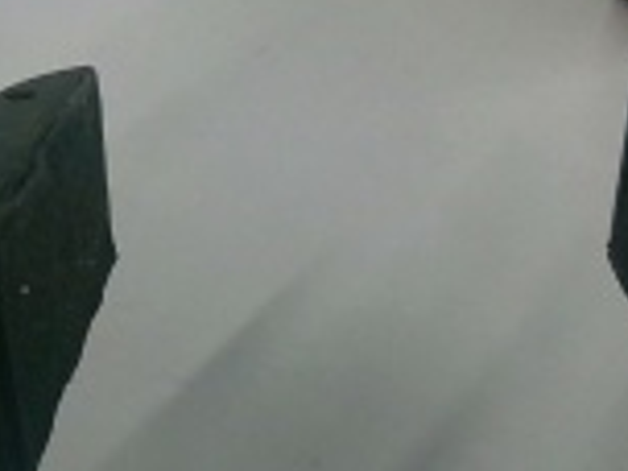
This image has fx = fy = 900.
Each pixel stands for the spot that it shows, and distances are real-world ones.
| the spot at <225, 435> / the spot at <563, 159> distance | 7.1 centimetres |
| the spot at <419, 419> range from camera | 12.5 centimetres |
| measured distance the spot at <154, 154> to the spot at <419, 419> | 5.9 centimetres |
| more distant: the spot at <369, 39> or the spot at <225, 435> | the spot at <369, 39> |
